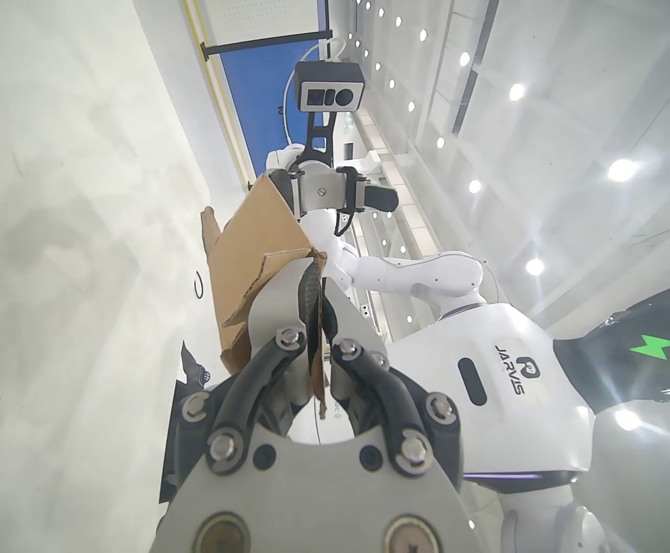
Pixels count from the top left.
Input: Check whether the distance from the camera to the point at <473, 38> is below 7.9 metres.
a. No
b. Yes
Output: b
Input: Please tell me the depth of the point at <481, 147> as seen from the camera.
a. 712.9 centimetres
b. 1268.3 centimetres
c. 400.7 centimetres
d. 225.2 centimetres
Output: c
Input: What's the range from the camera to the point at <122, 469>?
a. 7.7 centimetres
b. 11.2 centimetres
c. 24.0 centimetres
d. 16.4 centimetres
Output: c
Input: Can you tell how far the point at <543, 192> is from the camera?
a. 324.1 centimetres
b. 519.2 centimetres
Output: a
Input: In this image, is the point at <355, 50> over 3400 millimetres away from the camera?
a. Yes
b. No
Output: a
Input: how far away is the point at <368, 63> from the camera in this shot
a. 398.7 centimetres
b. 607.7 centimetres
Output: b
